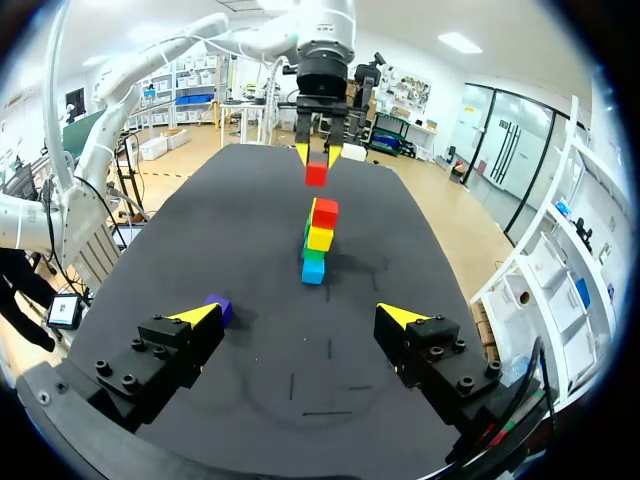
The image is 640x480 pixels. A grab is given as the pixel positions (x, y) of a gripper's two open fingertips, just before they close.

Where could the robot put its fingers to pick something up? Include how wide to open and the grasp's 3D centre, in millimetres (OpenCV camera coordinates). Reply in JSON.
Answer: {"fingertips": [[303, 222], [340, 228]], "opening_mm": 53, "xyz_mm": [22, -10, 295]}

